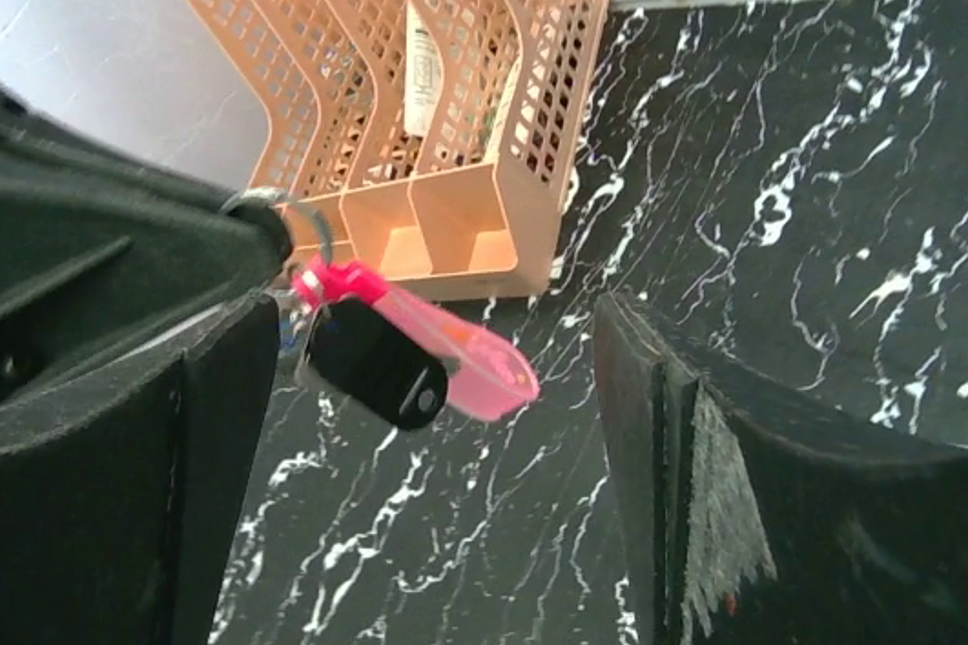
the dark key grip opening	0.8 inches.
